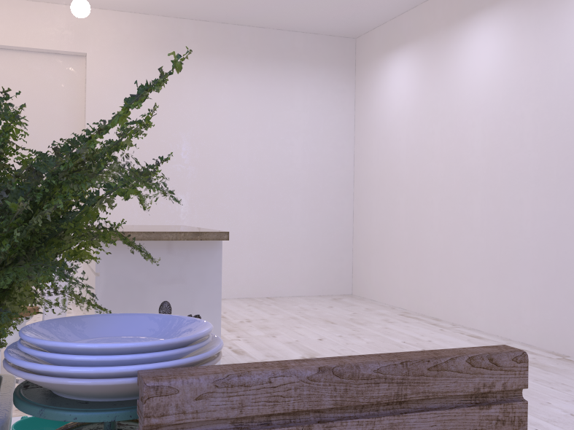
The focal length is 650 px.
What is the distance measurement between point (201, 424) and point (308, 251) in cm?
681

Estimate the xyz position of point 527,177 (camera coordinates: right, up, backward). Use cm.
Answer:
(177, 28, -477)

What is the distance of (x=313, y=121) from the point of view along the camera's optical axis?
23.7 feet

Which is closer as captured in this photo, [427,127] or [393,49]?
[427,127]

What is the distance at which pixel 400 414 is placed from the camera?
47 centimetres

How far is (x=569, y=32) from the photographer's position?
441 cm

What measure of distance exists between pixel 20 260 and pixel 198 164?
20.7 ft

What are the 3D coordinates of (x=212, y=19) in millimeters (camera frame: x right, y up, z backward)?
(-775, 2039, -6701)

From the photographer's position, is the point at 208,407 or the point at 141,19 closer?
the point at 208,407

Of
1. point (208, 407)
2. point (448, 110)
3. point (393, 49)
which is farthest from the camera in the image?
point (393, 49)

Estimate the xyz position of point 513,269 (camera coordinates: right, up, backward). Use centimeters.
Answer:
(171, -41, -490)

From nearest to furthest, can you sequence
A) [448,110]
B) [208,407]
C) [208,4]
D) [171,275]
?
[208,407], [171,275], [448,110], [208,4]

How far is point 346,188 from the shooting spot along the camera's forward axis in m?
7.37

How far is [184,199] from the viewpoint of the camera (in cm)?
671

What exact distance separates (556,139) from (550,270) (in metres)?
0.91

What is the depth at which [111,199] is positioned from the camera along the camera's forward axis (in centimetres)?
61

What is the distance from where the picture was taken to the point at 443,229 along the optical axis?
18.9 ft

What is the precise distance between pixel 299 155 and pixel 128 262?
13.4 feet

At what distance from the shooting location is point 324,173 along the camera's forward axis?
286 inches

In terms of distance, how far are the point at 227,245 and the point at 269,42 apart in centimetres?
225

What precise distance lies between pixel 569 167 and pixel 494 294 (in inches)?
47.6

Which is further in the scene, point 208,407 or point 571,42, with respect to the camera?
point 571,42

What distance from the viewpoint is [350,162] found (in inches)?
291
